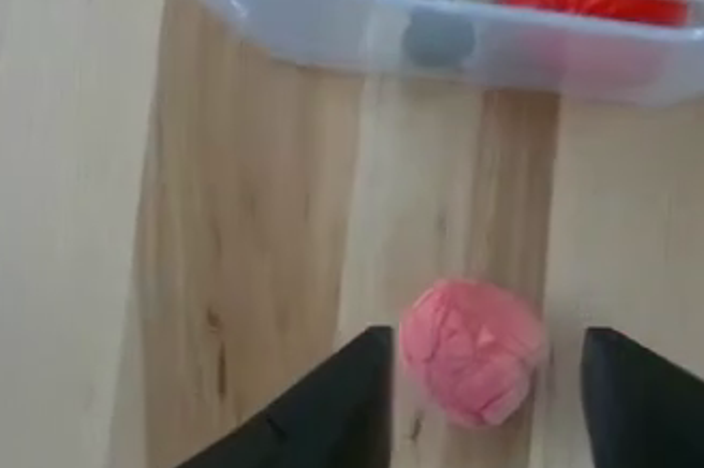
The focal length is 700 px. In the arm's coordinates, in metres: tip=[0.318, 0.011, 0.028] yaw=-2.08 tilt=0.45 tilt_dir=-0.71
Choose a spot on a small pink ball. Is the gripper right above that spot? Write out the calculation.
Small pink ball: pixel (473, 348)
Spot straight below the gripper: (483, 356)
Gap right in the image ≈ -0.002 m
Gap up in the image ≈ 0.001 m
Image right, in the arm's axes = (cos(yaw), sin(yaw)) = (cos(-2.08), sin(-2.08)) = (-0.487, -0.873)
Image up, in the arm's axes = (-sin(yaw), cos(yaw)) = (0.873, -0.487)
Move = gap right × image right + gap up × image up = -0.002 × (-0.487, -0.873) + 0.001 × (0.873, -0.487) = (0.002, 0.001) m
Target = tip + move = (0.318, 0.011) + (0.002, 0.001) = (0.320, 0.012) m
Distance to move = √(0.002² + 0.001²) = 0.002 m
Lined up (within 0.02 m)? 0.002 < 0.02, so yes
